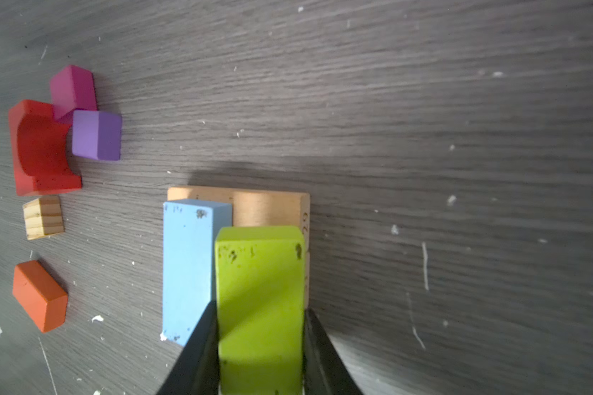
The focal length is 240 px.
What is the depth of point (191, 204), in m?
0.103
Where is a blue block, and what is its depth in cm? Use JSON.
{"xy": [196, 219], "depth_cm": 10.1}
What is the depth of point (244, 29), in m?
0.121
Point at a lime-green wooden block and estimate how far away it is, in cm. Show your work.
Location: (260, 254)
Edge pixels: (217, 310), (303, 310)
Size in the image = 303 - 217 = 86 px
Real size: about 2.9 cm
Distance = focal length * real size / size in the image = 240 * 2.9 / 86 = 8.1 cm
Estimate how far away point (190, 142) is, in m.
0.139
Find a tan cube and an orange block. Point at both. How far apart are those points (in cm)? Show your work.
Tan cube: pixel (41, 210), depth: about 19.2 cm
Orange block: pixel (39, 294), depth: about 19.6 cm
Offset in the image plane: about 6.6 cm
Depth offset = 19.6 - 19.2 = 0.4 cm
Straight-line distance = sqrt(offset in the image plane^2 + depth offset^2) = sqrt(6.6^2 + 0.4^2) = 6.6 cm
